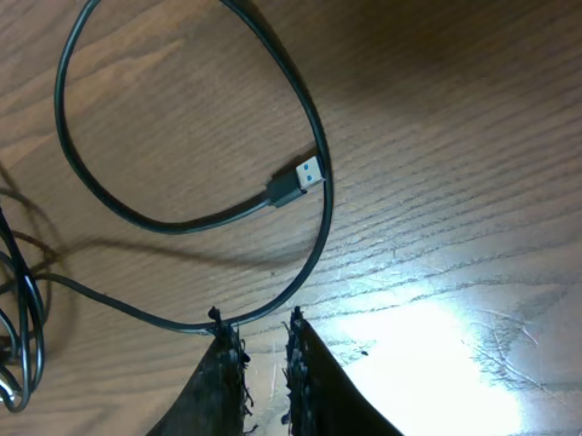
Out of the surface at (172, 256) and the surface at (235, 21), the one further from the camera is the surface at (172, 256).
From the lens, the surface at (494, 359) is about 19 centimetres away.
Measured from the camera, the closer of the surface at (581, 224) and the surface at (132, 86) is the surface at (581, 224).
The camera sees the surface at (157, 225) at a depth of 22 centimetres.
